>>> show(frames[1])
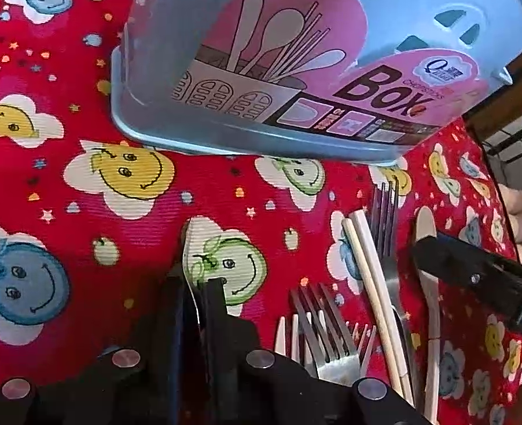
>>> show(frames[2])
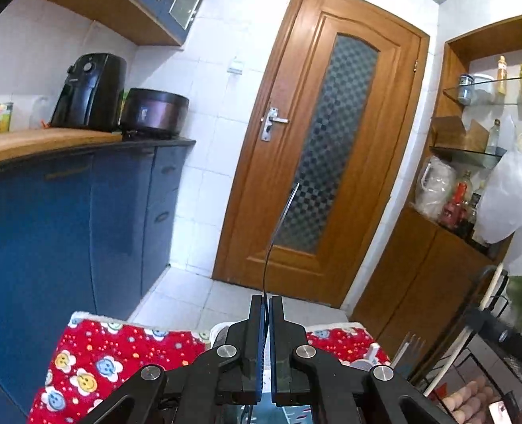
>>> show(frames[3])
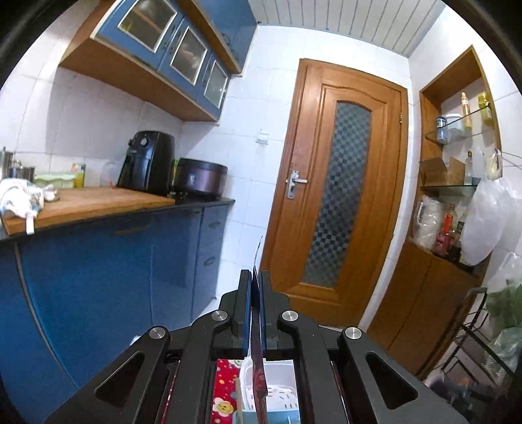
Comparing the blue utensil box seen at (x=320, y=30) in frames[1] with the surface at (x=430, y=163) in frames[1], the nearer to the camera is the blue utensil box seen at (x=320, y=30) in frames[1].
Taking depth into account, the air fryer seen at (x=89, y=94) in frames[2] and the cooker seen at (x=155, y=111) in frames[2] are 33.1 cm apart.
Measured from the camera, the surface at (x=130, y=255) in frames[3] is 51.7 cm away.
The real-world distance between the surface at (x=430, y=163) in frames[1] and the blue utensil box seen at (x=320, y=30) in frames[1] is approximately 20.3 cm.
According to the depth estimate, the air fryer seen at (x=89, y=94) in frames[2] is 58.1 cm from the camera.
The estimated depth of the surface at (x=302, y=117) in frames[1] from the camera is 14.4 cm.
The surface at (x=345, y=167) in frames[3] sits 116.9 cm from the camera.
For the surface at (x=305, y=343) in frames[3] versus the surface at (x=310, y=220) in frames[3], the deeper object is the surface at (x=310, y=220) in frames[3].
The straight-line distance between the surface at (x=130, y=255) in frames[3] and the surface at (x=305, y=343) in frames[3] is 60.8 cm.
